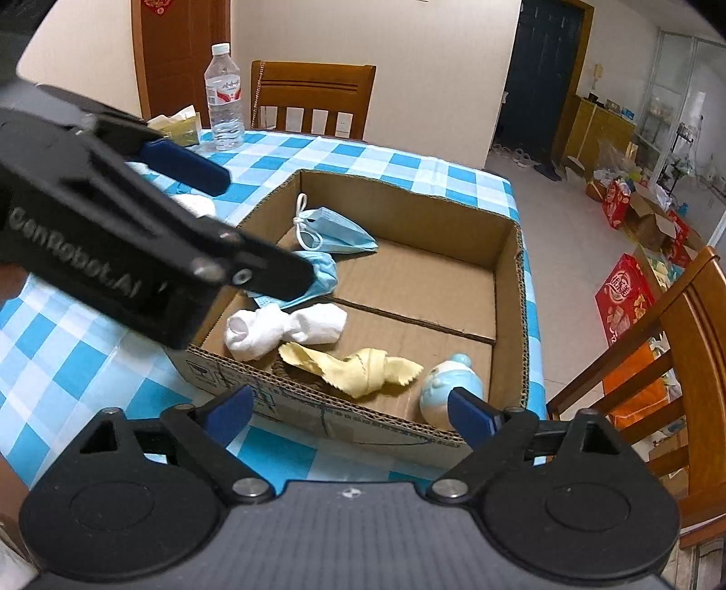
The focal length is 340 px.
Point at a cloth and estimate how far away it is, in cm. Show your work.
Pixel: (358, 363)
Opposite edges: (301, 369), (417, 377)
Apparent span = √((417 - 301)² + (377 - 369)²) = 116 px
True span ≈ 8.6 cm
Depth = focal length × true span / apparent span = 340 × 8.6 / 116 = 25.2 cm
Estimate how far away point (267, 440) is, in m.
0.232
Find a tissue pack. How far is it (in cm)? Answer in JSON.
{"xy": [179, 124], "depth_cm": 55.4}
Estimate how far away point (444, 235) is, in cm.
35.7
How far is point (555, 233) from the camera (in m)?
1.910
